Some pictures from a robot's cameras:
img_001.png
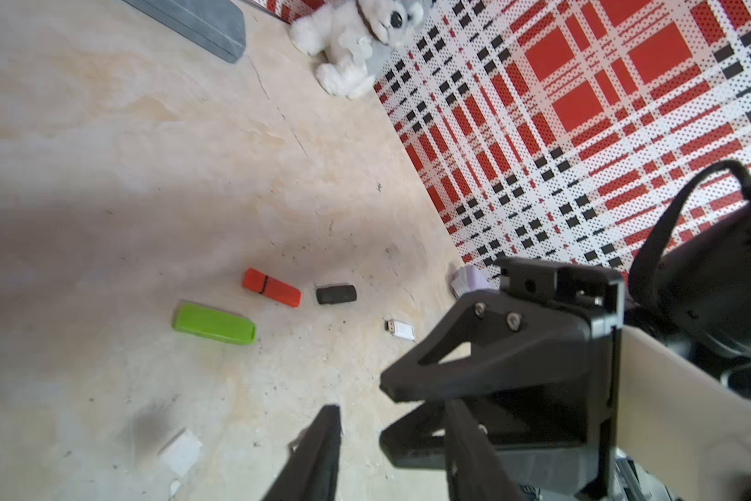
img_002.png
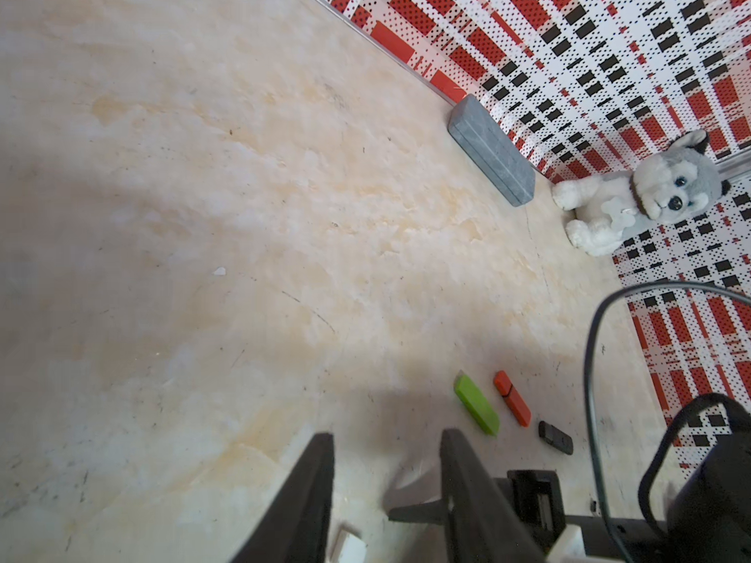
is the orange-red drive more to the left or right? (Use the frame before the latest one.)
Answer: Left.
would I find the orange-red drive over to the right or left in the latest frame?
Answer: Right.
